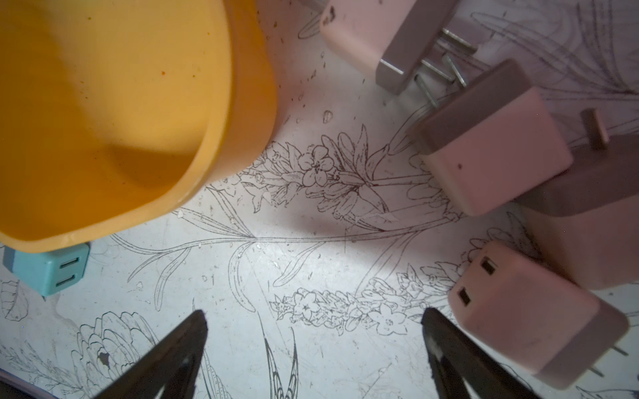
approach-axis distance from fingertips to the yellow tray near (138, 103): 9.8 centimetres.
the yellow tray left-right relation to gripper: Left.
the plug near (544, 322) lateral offset from jaws: Right 9.4 centimetres.
range to the plug near (544, 322): 9.2 centimetres.
EE vertical move in image to aim at the yellow tray: Up.
